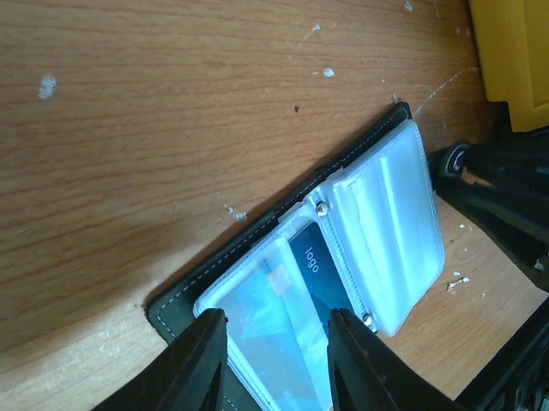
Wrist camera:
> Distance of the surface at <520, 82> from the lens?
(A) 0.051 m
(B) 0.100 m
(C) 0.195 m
C
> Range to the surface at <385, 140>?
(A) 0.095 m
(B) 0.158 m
B
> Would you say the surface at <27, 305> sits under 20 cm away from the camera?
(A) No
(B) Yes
B
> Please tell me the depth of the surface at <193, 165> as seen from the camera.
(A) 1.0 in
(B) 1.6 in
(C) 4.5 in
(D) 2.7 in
C
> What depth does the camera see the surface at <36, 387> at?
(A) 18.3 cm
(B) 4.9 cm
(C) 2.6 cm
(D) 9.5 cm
D
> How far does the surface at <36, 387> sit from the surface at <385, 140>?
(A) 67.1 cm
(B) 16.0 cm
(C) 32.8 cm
B
